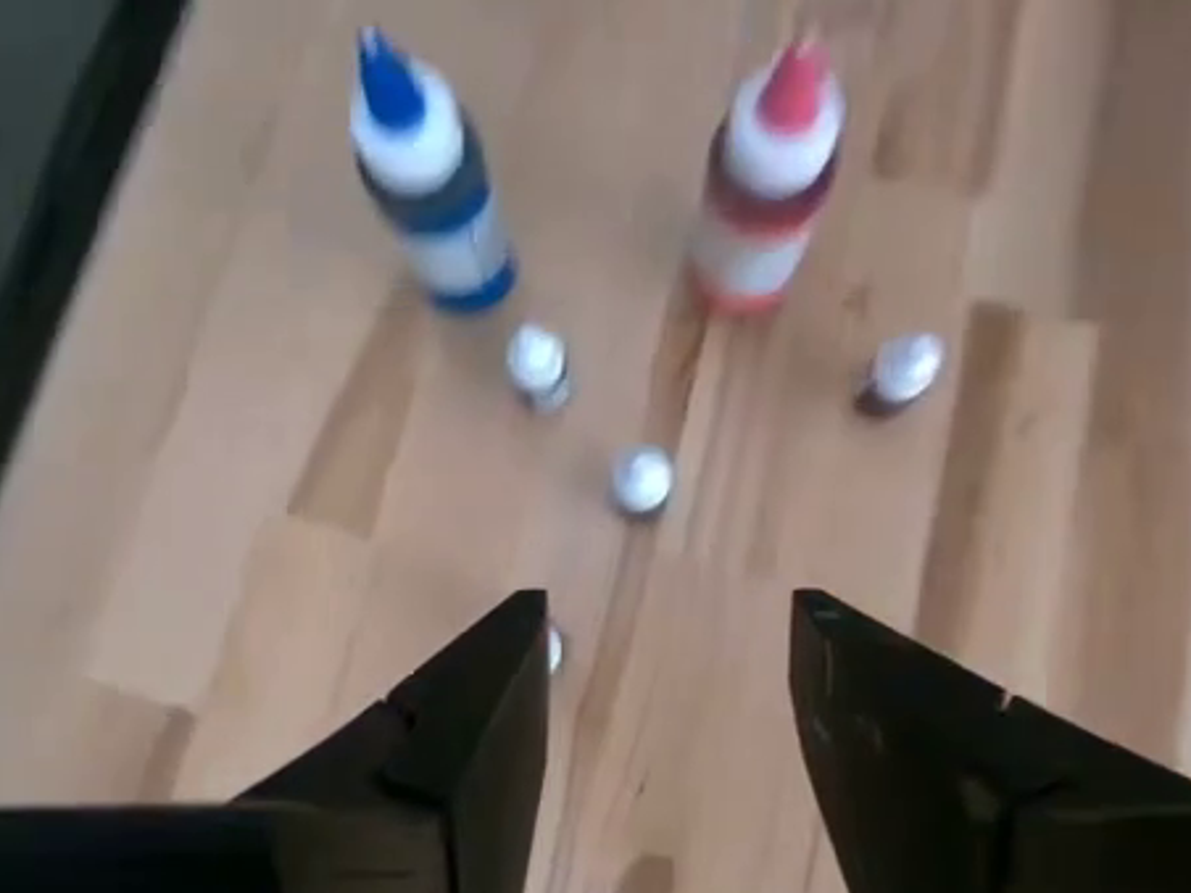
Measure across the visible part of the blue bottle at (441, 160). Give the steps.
Real span ≈ 3.2 cm
Edge pixels: (375, 198), (478, 139)
Span in pixels = √((478 - 375)² + (198 - 139)²) = 119 px
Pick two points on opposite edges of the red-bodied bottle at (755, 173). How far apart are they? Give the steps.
Real span ≈ 3.3 cm
Edge pixels: (709, 158), (827, 197)
Span in pixels = √((827 - 709)² + (197 - 158)²) = 124 px
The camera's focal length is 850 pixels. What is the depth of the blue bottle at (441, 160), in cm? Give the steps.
Distance from the camera = focal length × real span / span in pixels = 850 × 3.2 / 119 = 22.9 cm
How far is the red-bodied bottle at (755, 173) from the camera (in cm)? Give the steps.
Distance from the camera = focal length × real span / span in pixels = 850 × 3.3 / 124 = 22.6 cm
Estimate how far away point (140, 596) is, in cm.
28.6
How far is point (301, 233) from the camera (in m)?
0.31
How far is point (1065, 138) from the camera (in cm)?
30.7
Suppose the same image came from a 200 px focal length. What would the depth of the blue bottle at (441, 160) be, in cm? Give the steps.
Distance from the camera = focal length × real span / span in pixels = 200 × 3.2 / 119 = 5.4 cm
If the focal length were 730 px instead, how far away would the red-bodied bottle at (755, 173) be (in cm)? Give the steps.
Distance from the camera = focal length × real span / span in pixels = 730 × 3.3 / 124 = 19.4 cm
